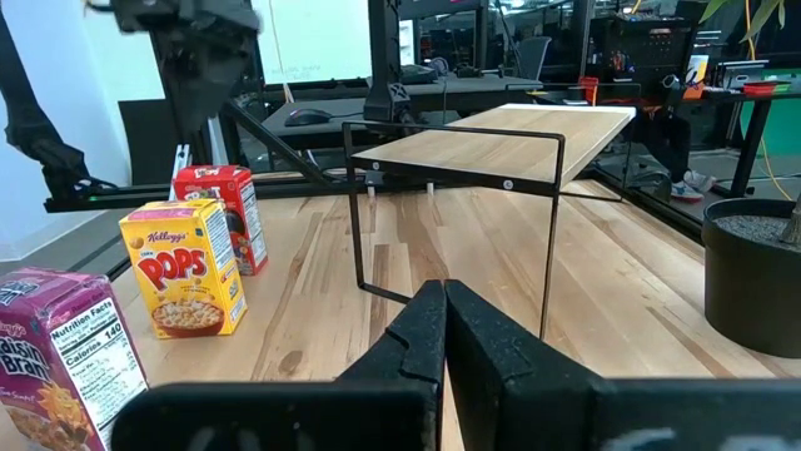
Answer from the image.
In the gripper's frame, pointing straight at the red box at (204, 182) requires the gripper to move down.
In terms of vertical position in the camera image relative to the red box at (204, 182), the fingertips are further down.
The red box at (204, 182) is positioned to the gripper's left.
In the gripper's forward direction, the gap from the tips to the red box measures 334 mm.
